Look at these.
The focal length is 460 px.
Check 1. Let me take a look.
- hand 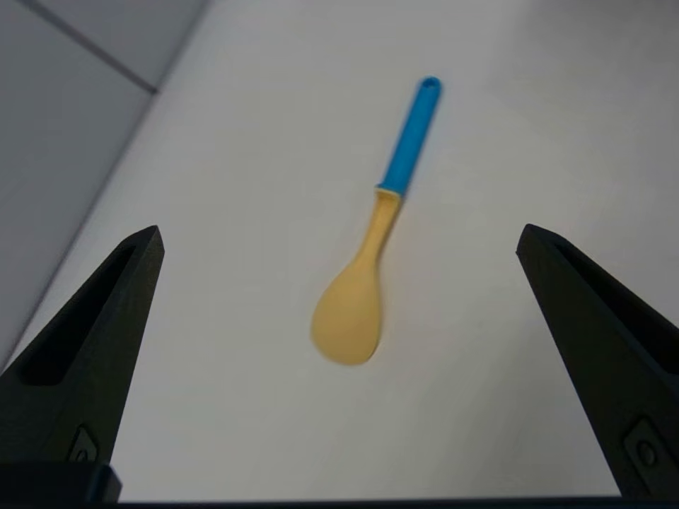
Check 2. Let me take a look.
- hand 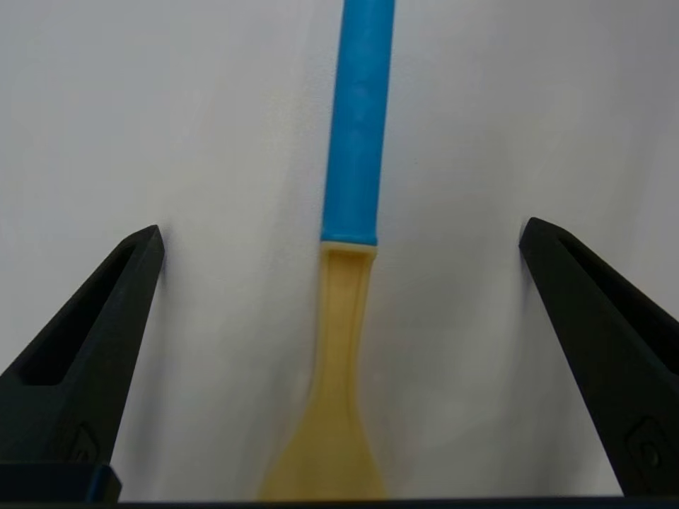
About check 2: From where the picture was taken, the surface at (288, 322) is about 13.3cm away.
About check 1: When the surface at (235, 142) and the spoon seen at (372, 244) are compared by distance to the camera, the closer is the spoon seen at (372, 244).
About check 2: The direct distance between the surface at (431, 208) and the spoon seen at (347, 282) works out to 3.3cm.
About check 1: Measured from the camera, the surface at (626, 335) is 8.2cm away.
